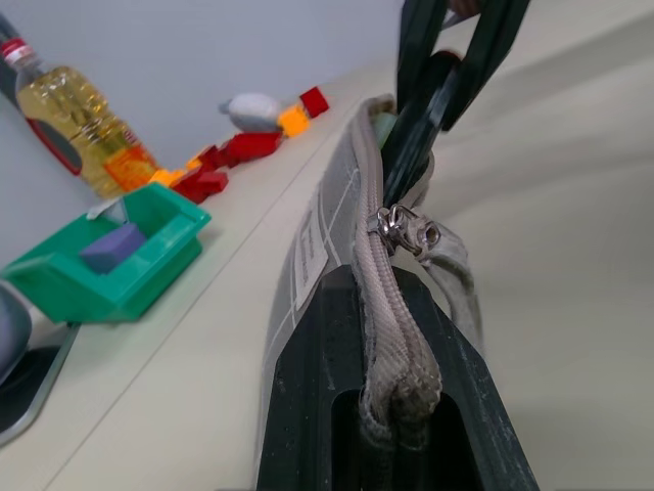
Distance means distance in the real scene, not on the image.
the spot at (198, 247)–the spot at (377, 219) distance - 32.1 centimetres
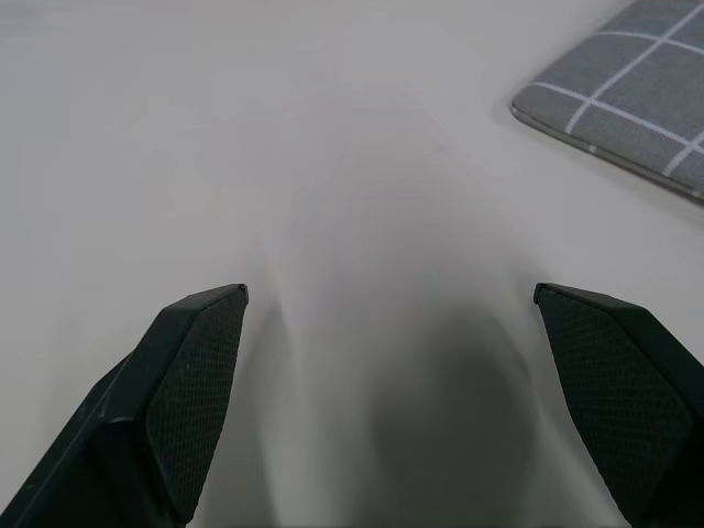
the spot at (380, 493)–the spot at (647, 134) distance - 13.3 centimetres
